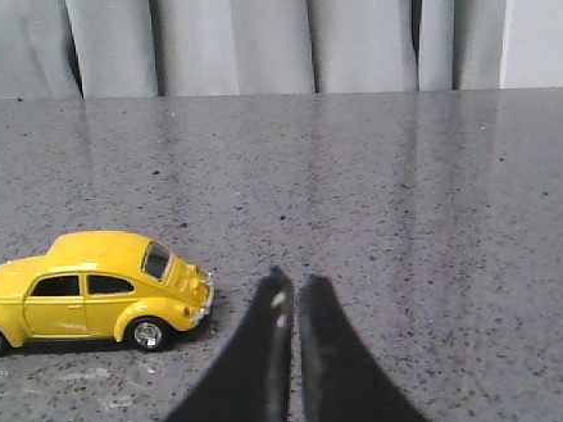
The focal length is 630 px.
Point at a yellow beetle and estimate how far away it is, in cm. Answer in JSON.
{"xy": [116, 285], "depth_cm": 26.3}
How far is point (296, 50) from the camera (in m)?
0.642
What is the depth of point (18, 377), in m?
0.259
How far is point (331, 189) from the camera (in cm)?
42.3
